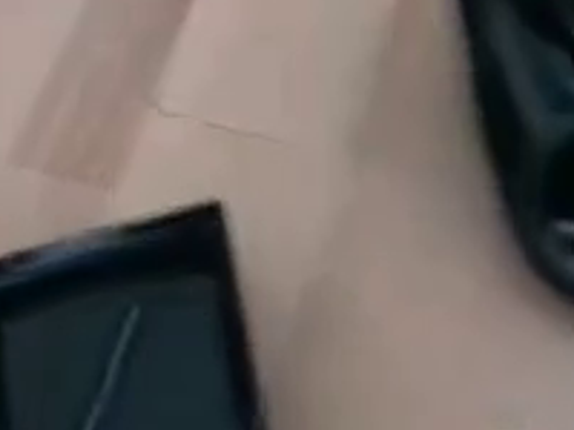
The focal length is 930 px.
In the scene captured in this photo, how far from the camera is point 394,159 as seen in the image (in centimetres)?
19.9

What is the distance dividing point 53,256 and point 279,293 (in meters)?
0.05

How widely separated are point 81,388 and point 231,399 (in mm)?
31

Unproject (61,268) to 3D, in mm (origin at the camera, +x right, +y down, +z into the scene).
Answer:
(-46, 11, 187)

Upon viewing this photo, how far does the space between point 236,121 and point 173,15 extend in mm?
32

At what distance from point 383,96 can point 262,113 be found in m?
0.03

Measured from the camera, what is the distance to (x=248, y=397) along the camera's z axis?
0.577 feet

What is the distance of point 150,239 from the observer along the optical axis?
0.617 feet

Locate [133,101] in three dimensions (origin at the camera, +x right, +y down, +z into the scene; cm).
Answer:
(-3.5, -2.5, 21.3)

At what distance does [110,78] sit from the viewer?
0.709ft

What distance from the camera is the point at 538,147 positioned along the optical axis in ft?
0.59

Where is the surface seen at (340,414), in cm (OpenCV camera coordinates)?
(1.0, 4.0, 18.1)

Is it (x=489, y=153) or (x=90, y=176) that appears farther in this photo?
(x=90, y=176)

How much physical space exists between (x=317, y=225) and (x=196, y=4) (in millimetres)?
62

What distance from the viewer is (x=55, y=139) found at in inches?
8.37

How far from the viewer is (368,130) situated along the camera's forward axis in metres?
0.20

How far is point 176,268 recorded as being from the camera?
18.7 cm

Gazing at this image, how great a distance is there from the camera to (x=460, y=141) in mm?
198
